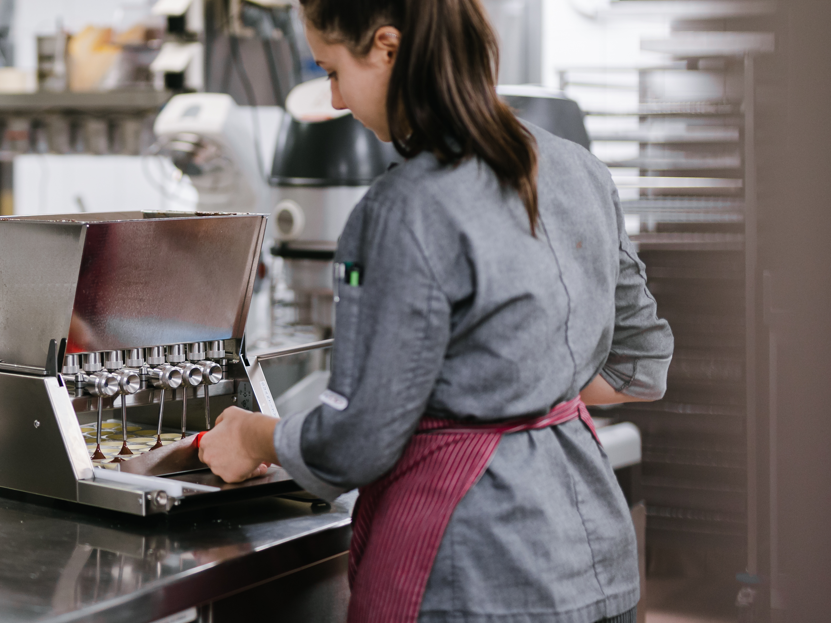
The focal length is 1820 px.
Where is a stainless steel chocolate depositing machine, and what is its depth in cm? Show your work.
Pixel: (118, 350)
Opposite edges: (95, 214), (149, 512)
Span in the image = √((149 − 95)² + (512 − 214)²) = 303 px
Real span ≈ 40.8 cm
Distance = focal length × real span ÷ span in the image = 1820 × 40.8 ÷ 303 = 245.1 cm
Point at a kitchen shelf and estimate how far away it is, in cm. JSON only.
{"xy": [64, 103], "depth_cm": 442.0}
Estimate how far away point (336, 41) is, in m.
2.25
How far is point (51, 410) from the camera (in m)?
2.41
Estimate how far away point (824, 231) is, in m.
2.64
